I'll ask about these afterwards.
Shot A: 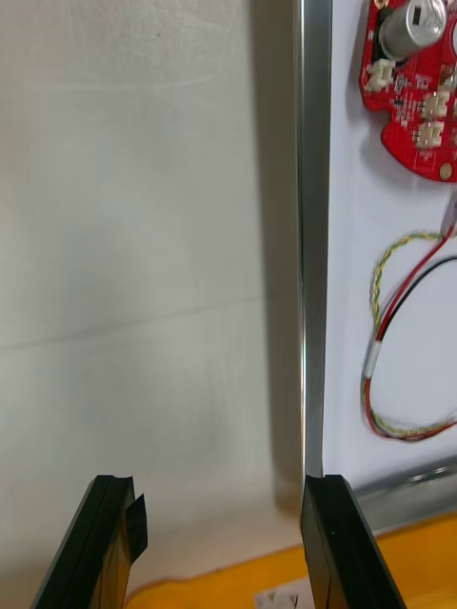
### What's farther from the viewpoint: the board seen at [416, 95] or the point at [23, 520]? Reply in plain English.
It's the point at [23, 520].

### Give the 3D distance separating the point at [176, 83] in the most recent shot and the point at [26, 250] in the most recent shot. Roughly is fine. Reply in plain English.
Just about 86mm.

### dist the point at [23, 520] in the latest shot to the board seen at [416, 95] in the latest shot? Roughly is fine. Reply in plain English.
Close to 283mm.

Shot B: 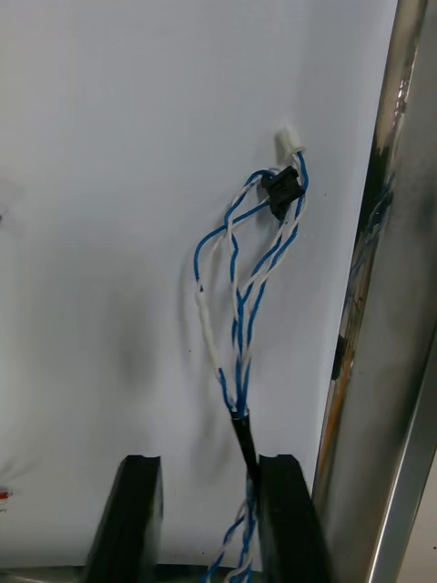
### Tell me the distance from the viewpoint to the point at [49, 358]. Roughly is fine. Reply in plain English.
I'd say 120mm.

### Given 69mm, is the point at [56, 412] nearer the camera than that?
no

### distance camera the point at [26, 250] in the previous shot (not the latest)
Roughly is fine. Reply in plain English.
149mm or so.

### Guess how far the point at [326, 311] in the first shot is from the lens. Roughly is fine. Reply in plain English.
Around 185mm.

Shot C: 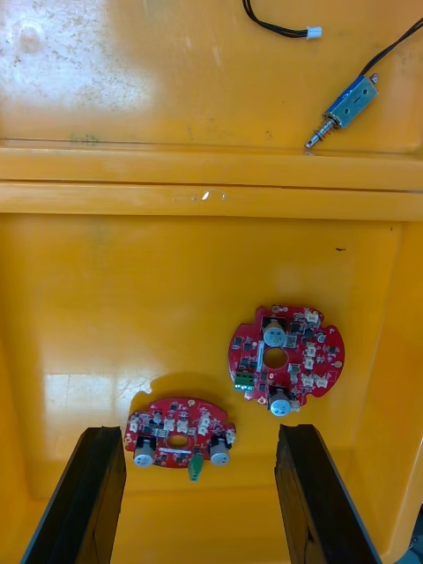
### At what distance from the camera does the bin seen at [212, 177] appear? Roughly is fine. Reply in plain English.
I'd estimate 173mm.

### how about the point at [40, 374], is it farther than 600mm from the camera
no

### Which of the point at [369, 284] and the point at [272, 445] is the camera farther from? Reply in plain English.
The point at [272, 445], it's more distant.

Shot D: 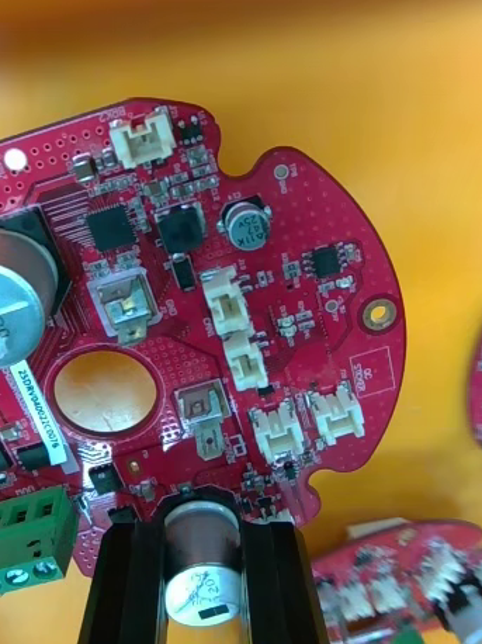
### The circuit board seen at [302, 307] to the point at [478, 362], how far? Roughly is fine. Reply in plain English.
That's roughly 68mm.

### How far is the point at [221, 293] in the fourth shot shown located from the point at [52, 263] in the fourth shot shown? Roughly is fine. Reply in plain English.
Roughly 38mm.

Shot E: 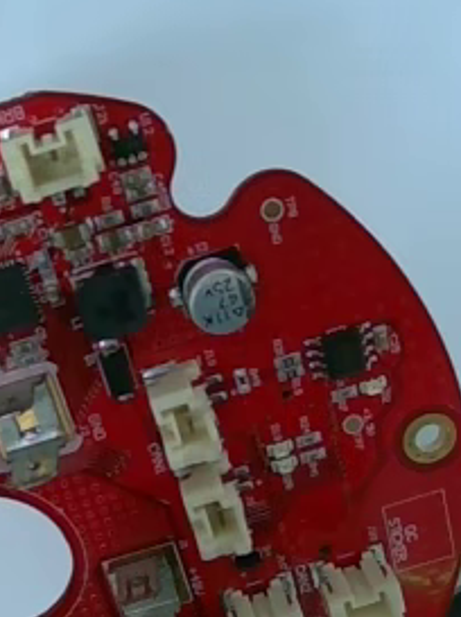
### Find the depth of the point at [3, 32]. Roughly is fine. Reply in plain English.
153mm, roughly.

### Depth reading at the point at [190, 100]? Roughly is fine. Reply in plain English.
It's about 169mm away.

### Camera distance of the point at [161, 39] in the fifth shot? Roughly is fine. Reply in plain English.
The point at [161, 39] in the fifth shot sits about 164mm away.

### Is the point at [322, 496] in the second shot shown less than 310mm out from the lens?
yes

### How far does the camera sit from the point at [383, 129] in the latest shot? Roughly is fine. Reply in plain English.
Around 187mm.

